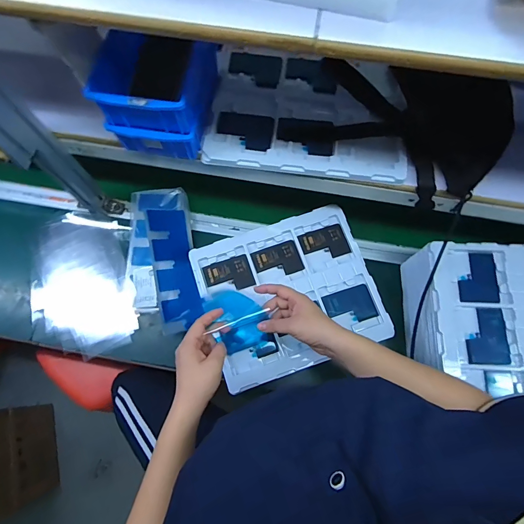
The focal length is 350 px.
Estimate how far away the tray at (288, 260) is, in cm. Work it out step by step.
Endpoints: (224, 378), (392, 322)
Actual size ≈ 33.9 cm
Size in pixels = sqrt((392 - 224)^2 + (378 - 322)^2) = 177 px
Depth = focal length * actual size / size in pixels = 350 * 33.9 / 177 = 67.0 cm
